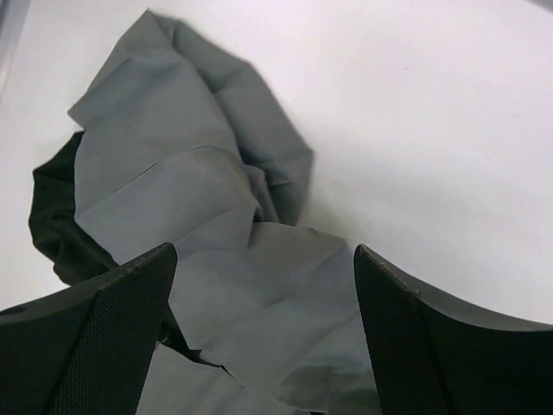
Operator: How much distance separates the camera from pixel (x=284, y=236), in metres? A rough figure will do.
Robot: Close to 0.27 metres.
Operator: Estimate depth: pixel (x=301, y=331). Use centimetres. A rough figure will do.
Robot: It's 32 centimetres away.
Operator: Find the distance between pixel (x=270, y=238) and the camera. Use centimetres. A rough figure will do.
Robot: About 26 centimetres from the camera.
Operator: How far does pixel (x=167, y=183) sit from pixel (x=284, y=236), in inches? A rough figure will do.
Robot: Best guess: 4 inches.
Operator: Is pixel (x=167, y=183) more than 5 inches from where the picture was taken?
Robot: Yep.
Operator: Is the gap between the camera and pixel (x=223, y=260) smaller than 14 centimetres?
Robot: Nope.
